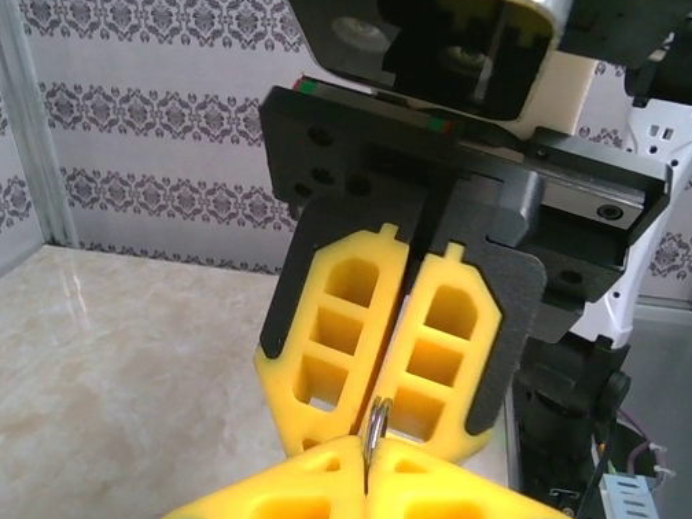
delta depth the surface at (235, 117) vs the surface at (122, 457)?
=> about 26.4 cm
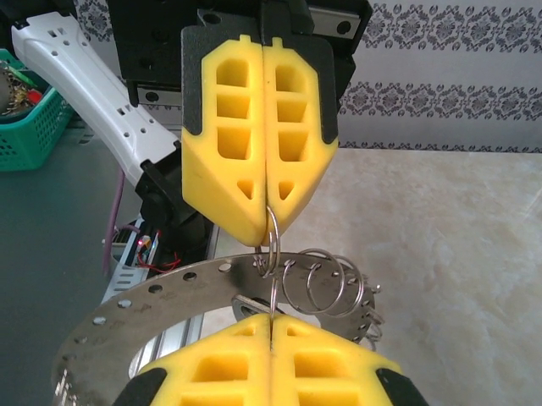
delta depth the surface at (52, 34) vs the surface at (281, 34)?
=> about 23.7 cm
